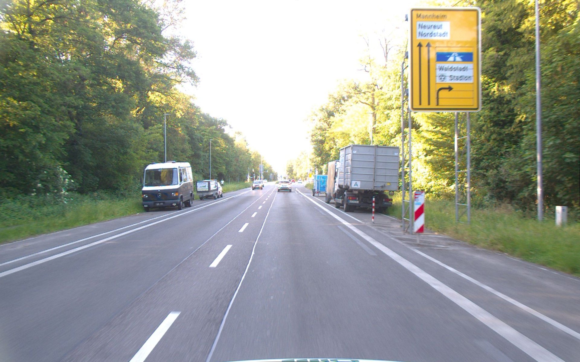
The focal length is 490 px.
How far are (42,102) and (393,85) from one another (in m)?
25.2

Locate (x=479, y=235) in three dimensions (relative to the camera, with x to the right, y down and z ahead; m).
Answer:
(4.82, 1.42, 12.73)

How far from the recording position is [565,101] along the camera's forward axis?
18835 mm

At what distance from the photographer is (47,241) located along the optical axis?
13.8 metres

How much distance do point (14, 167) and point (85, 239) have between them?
51.1ft

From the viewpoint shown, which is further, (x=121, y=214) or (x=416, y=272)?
(x=121, y=214)

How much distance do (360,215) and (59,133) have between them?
1678 centimetres

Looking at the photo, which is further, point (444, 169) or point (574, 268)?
point (444, 169)

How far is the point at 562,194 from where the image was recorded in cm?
1858

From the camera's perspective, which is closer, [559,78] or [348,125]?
[559,78]

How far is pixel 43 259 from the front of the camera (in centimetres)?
1022

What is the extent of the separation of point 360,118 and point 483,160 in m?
50.3

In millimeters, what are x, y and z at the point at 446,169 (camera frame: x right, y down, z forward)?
(9916, -569, 31999)

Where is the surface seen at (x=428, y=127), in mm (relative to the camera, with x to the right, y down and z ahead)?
(9286, -3387, 33949)

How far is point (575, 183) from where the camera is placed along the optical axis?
66.1 feet

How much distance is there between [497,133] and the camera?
76.9 feet

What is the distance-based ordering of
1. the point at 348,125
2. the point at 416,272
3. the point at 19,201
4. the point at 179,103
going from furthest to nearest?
the point at 348,125 > the point at 179,103 > the point at 19,201 > the point at 416,272

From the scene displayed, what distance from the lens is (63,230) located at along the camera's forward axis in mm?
17223

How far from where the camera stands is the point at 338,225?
54.9 ft

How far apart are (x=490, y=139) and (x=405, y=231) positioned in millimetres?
11061

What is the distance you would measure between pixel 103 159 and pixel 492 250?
111 feet

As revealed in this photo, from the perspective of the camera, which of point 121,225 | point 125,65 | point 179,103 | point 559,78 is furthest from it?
point 179,103

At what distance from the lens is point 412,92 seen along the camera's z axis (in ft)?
46.7
